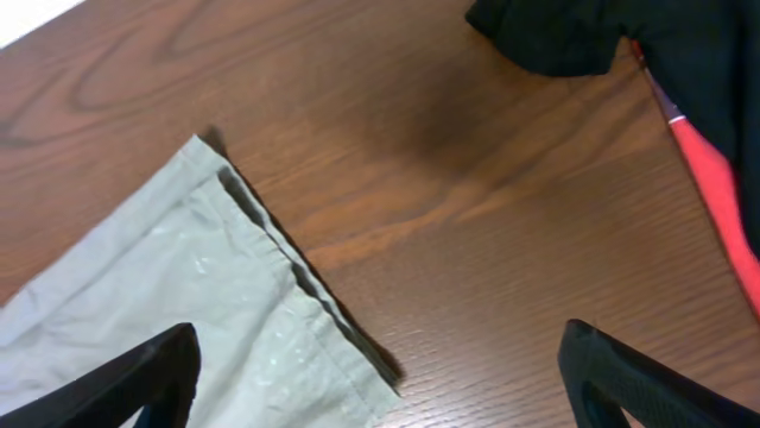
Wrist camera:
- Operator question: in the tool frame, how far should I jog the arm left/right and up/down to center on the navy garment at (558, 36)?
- 4.6 in to the right, then 2.8 in up
